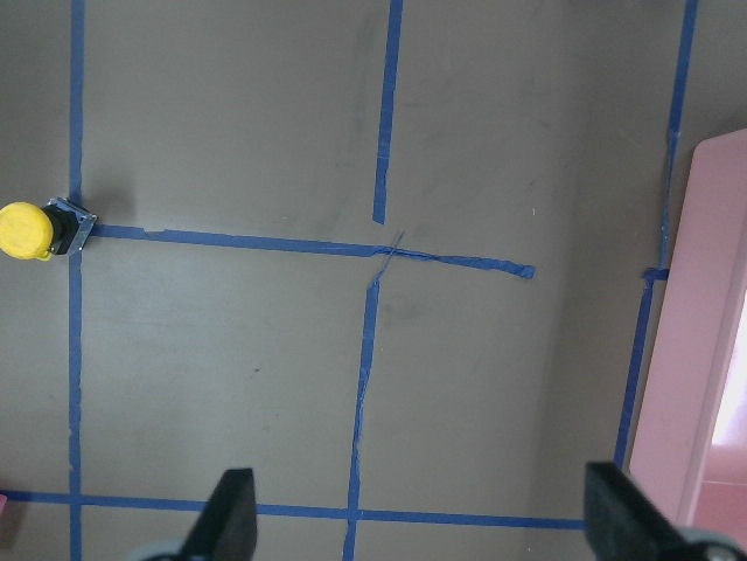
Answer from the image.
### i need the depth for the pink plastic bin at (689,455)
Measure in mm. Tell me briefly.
Measured from the camera, the pink plastic bin at (689,455) is 397 millimeters away.

